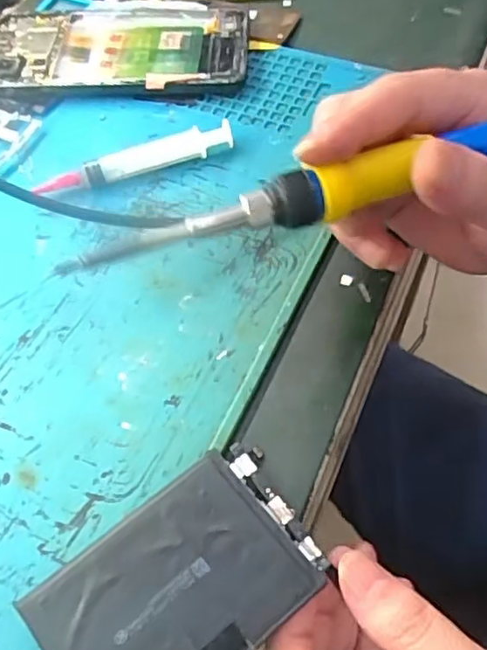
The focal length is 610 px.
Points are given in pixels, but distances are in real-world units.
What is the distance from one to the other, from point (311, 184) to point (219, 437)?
0.104m

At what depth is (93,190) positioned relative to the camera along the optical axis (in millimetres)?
316

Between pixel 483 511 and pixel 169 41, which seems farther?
pixel 483 511

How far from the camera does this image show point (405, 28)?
381 millimetres

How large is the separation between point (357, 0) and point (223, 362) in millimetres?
281

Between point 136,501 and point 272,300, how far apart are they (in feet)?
0.346

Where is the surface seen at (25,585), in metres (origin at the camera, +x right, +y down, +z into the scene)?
(-0.079, 0.095, 0.216)

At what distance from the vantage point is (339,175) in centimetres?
20.1

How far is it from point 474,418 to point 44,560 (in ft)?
1.246

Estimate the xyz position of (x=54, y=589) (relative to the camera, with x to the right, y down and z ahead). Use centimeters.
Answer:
(-6.6, 9.2, 20.7)

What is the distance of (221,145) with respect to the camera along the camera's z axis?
0.323 metres

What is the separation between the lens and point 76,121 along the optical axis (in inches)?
13.71

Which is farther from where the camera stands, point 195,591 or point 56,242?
point 56,242

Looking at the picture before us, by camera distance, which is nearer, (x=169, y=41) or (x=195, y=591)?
(x=195, y=591)

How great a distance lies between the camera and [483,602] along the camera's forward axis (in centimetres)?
41.8

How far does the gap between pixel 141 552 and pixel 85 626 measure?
0.097 feet

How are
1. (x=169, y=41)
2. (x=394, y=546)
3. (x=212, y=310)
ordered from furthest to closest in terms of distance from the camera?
(x=394, y=546) > (x=169, y=41) > (x=212, y=310)

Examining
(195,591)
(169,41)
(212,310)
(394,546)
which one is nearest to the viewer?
(195,591)

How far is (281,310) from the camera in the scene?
0.272 m

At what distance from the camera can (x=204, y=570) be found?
0.689 ft

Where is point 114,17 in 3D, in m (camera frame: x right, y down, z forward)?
(-0.081, -0.192, 0.385)

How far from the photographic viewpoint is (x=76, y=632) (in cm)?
20.0

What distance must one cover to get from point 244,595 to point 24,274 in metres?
0.179
